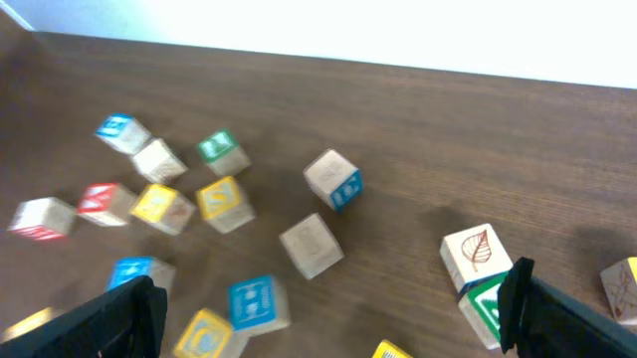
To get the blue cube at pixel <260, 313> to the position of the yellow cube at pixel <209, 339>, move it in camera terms 0.03 metres left, 0.02 metres down and 0.00 metres back.
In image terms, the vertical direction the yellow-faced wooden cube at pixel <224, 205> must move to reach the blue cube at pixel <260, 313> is down.
